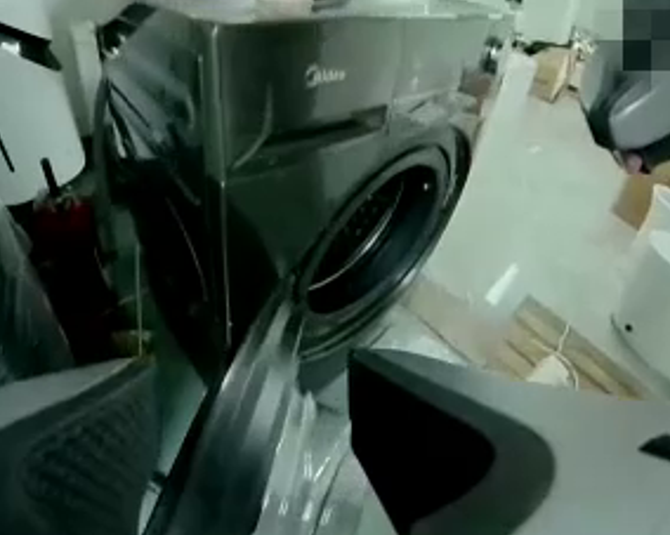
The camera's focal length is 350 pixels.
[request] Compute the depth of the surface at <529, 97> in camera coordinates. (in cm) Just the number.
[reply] 391.2
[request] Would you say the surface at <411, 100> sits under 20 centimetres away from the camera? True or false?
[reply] false
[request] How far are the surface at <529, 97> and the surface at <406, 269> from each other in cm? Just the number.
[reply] 427.4
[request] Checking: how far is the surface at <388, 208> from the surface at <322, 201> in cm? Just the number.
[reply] 39.8
